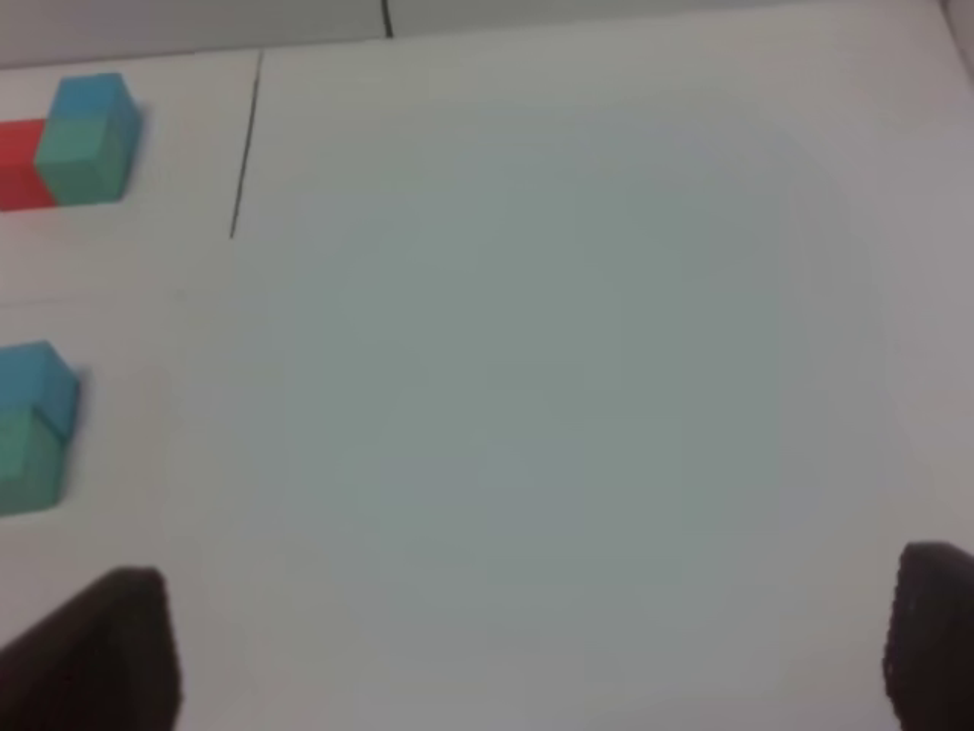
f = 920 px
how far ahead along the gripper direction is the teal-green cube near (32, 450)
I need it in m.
0.304 m
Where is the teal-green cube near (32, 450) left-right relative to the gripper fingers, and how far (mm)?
left: 211 mm
